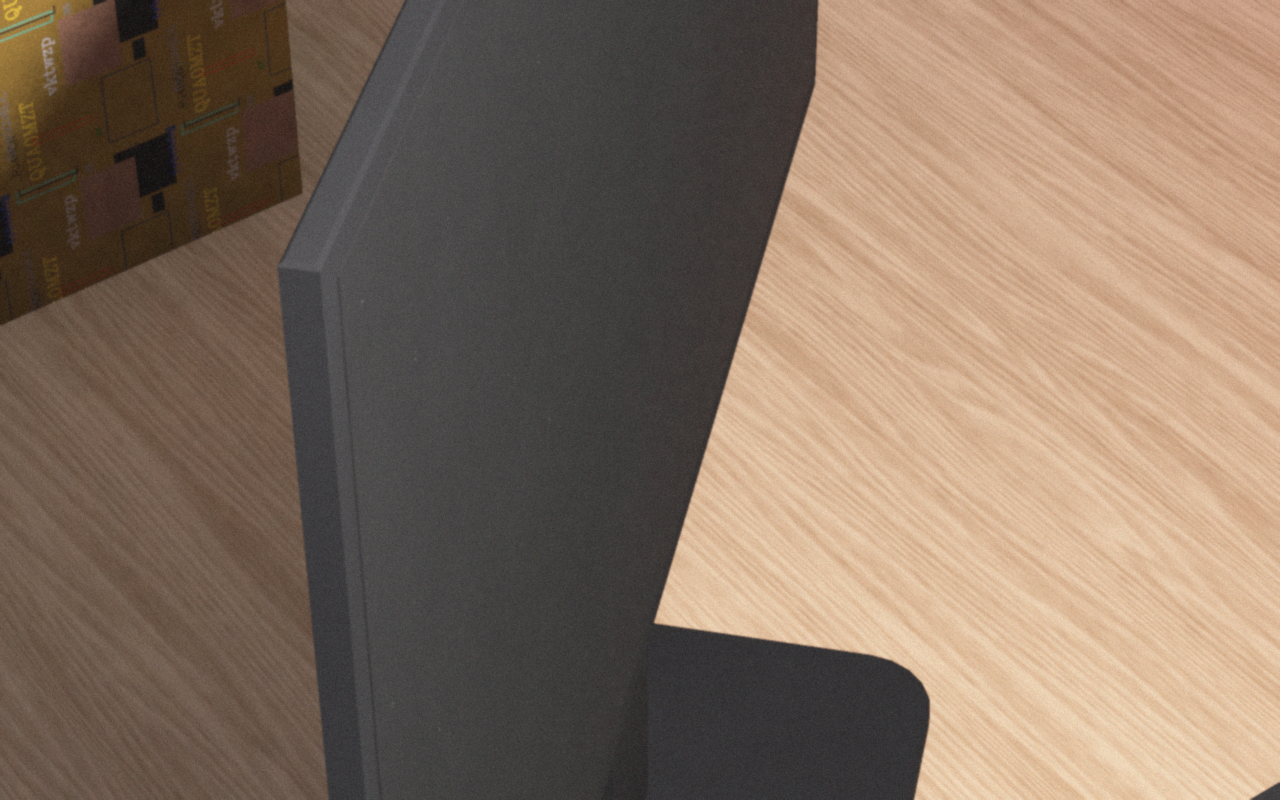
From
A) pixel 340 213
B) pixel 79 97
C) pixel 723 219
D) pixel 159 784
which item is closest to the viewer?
pixel 340 213

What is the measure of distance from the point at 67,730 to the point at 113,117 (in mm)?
278

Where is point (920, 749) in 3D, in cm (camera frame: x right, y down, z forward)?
(9.9, 12.3, 116.1)

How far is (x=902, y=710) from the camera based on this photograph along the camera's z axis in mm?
1174

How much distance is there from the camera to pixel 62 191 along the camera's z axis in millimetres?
1339

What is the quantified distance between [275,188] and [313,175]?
2.8cm

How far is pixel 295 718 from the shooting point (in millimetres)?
1186

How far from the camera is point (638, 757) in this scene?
1.115 m

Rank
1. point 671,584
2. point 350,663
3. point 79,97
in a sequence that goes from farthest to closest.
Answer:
1. point 79,97
2. point 671,584
3. point 350,663

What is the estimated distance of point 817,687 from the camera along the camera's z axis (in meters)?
1.183

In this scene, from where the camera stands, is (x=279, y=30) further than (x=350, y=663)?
Yes

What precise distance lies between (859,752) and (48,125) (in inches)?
16.56

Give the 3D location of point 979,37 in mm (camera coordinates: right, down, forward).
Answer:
(156, -166, 1513)

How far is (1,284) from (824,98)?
1.238ft

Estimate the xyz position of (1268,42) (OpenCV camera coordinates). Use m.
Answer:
(0.287, -0.163, 1.509)

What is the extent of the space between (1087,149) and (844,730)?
38.1cm

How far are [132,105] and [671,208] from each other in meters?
0.433

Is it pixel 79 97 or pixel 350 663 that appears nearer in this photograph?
pixel 350 663

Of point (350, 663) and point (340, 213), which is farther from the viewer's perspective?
point (350, 663)

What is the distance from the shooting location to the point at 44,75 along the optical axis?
4.270 feet

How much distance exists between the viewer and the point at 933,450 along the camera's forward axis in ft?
4.250

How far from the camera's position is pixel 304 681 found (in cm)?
120.0

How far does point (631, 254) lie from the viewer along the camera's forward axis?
0.910 metres
